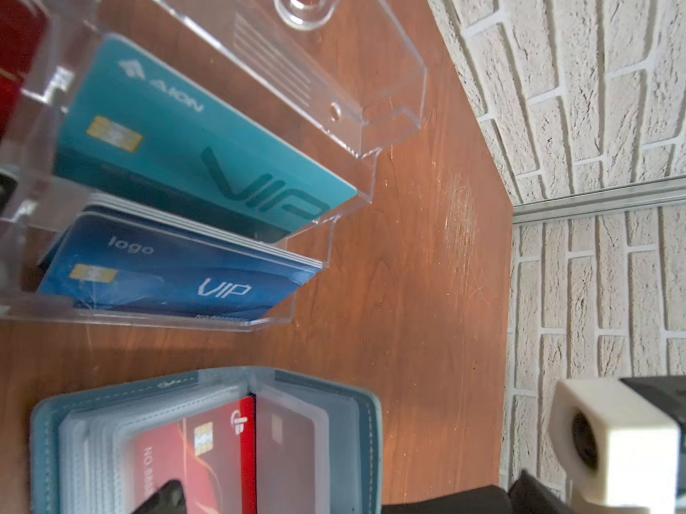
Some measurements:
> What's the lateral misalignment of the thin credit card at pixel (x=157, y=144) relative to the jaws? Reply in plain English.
53mm to the left to line up with the thin credit card at pixel (x=157, y=144).
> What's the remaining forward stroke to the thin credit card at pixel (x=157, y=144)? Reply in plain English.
About 41mm, forward only.
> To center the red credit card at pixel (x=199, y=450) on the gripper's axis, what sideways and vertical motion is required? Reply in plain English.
The sideways and vertical offset from the gripper's axis to the red credit card at pixel (x=199, y=450) is 61mm to the left and 26mm down.
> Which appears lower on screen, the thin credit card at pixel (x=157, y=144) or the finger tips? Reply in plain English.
In the image, the finger tips appear lower than the thin credit card at pixel (x=157, y=144).
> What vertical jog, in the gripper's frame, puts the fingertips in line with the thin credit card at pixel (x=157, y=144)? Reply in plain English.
The gripper's vertical error to the thin credit card at pixel (x=157, y=144), expressed in its own frame, is 83mm up.
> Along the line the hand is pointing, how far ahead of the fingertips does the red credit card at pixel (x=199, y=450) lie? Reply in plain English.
The red credit card at pixel (x=199, y=450) is 38mm ahead.
